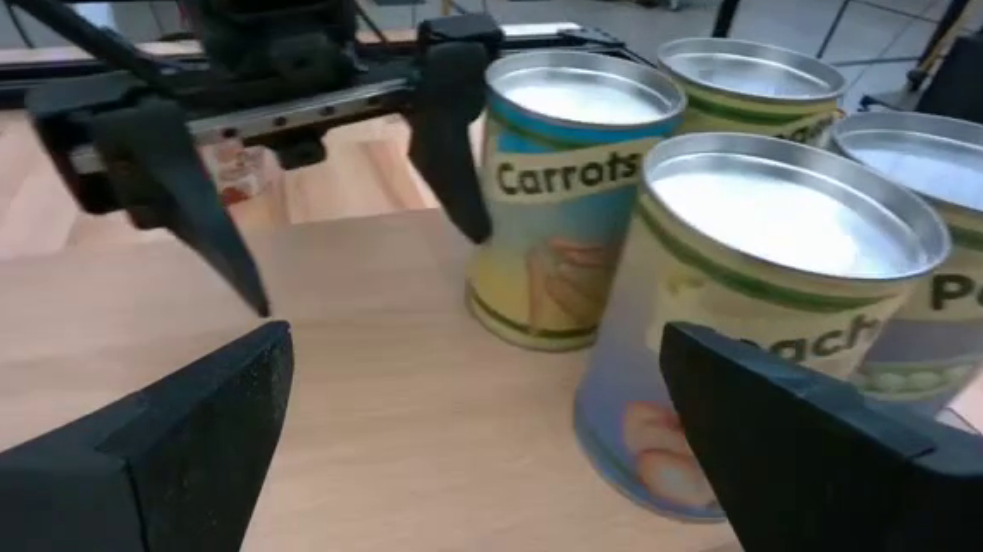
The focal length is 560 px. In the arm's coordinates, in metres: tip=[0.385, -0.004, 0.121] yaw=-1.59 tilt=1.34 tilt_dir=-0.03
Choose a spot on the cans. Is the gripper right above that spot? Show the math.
Cans: pixel (765, 293)
Where the gripper would land: below the picture
Gap right in the picture ≈ 0.057 m
Gap up in the picture ≈ 0.008 m
Picture right, in the arm's axes = (cos(yaw), sin(yaw)) = (cos(-1.59), sin(-1.59)) = (-0.019, -1.000)
Picture up, in the arm's axes = (-sin(yaw), cos(yaw)) = (1.000, -0.019)
Move = gap right * picture right + gap up * picture up = 0.057 * (-0.019, -1.000) + 0.008 * (1.000, -0.019) = (0.007, -0.057) m
Goal = tip + move = (0.385, -0.004) + (0.007, -0.057) = (0.392, -0.061) m
Distance to move = sqrt(0.007^2 + (-0.057)^2) = 0.057 m
Lined up (within 0.02 m)? 0.057 >= 0.02, so no
